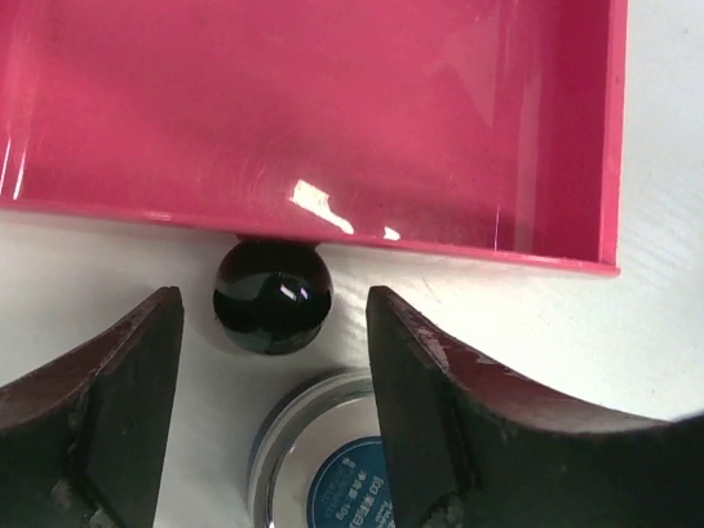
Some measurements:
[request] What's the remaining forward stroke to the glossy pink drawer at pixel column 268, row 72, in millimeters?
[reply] The glossy pink drawer at pixel column 268, row 72: 66 millimeters.
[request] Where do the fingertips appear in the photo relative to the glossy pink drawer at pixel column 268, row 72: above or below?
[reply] The fingertips appear below the glossy pink drawer at pixel column 268, row 72 in the photo.
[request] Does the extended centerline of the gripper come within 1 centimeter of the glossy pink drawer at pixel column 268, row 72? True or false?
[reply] False
